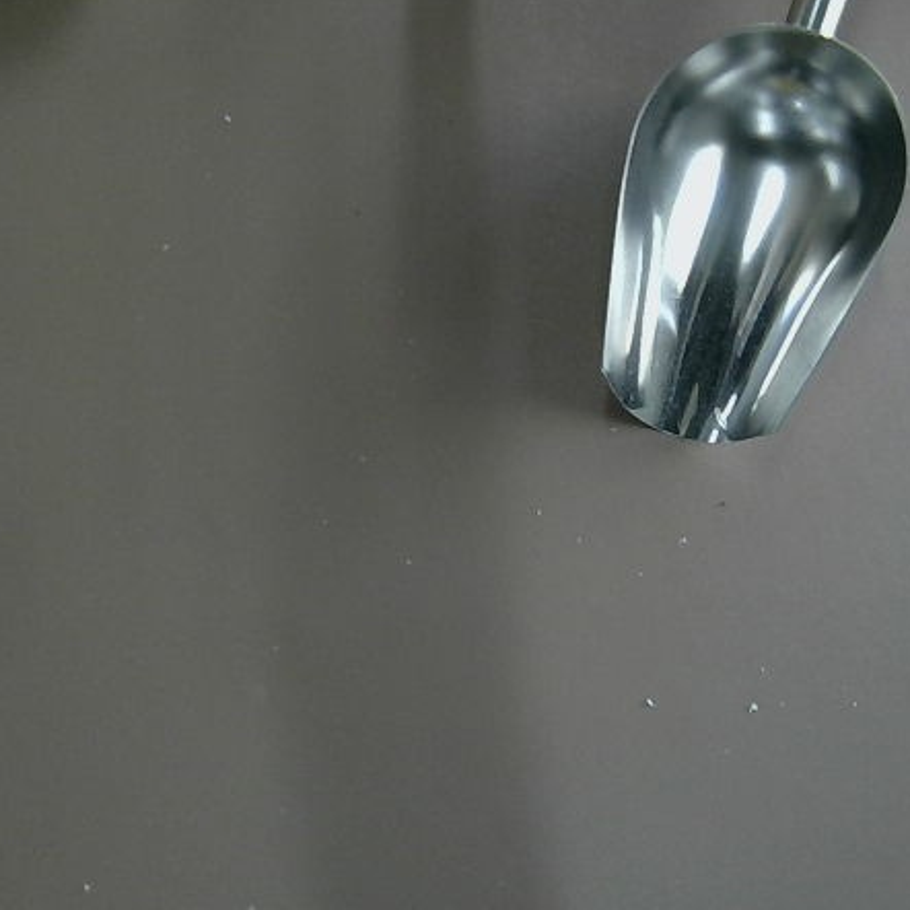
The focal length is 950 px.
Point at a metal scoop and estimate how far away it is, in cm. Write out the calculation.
Location: (768, 153)
Opposite edges: (631, 150), (897, 203)
Apparent size = sqrt((897 - 631)^2 + (203 - 150)^2) = 271 px
Real size ≈ 9.5 cm
Distance from the camera = focal length * real size / apparent size = 950 * 9.5 / 271 = 33.3 cm
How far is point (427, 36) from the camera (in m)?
0.381
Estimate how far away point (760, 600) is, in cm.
36.4
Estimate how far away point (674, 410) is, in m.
0.355
